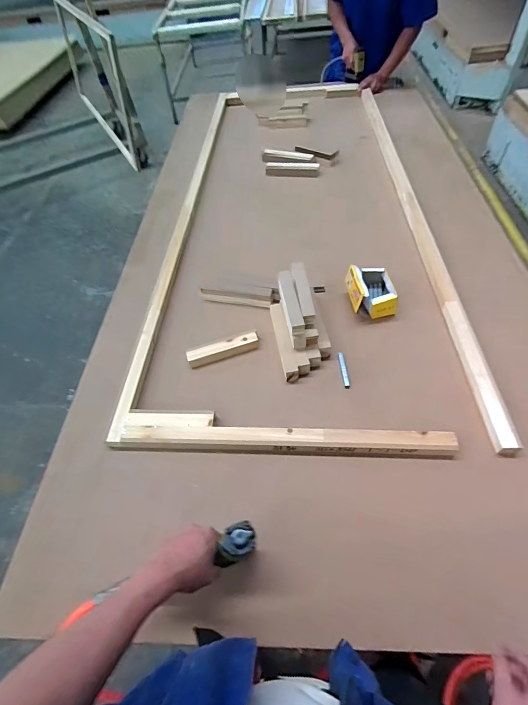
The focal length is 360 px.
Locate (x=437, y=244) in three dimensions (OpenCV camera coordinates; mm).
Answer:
(523, -323, 1072)

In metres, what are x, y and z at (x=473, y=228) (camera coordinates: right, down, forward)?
(0.641, -0.379, 1.088)

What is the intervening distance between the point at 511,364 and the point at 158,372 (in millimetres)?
868

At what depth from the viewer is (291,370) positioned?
83.8 cm

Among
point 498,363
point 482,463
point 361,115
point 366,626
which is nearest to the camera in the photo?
point 366,626

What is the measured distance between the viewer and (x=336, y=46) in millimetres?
1916

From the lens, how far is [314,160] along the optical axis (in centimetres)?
143.7

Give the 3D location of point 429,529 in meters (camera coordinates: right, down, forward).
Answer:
(0.339, 0.362, 0.728)

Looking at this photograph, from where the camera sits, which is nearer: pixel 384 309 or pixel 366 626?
pixel 366 626

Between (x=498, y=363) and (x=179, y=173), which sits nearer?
(x=498, y=363)

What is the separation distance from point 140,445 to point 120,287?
21.39 inches

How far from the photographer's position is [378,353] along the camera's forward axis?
0.885 meters

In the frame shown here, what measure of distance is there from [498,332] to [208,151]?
1379mm

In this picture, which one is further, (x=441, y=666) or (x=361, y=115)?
(x=361, y=115)

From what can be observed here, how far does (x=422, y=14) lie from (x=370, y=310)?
1.679 m

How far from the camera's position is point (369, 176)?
4.431 feet

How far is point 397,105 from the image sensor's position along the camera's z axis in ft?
5.963

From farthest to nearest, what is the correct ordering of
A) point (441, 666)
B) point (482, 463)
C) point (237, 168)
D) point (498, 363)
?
1. point (237, 168)
2. point (441, 666)
3. point (498, 363)
4. point (482, 463)

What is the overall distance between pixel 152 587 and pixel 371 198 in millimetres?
1286

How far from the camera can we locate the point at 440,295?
94.5 cm

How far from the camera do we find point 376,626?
666 mm

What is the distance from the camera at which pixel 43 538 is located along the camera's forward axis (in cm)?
71.7

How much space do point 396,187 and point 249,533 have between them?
1225 millimetres
